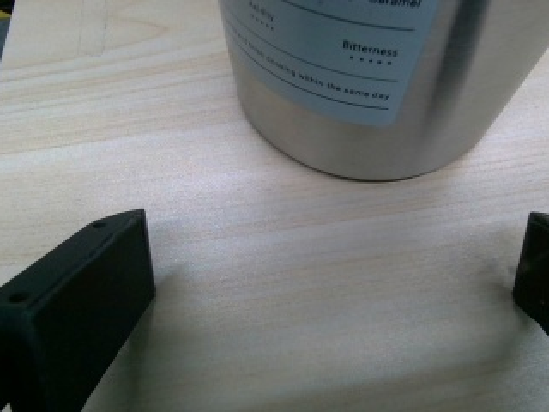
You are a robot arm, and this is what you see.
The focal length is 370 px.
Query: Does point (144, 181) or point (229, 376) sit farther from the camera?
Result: point (144, 181)
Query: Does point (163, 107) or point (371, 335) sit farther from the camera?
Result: point (163, 107)
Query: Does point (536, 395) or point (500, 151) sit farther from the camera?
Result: point (500, 151)
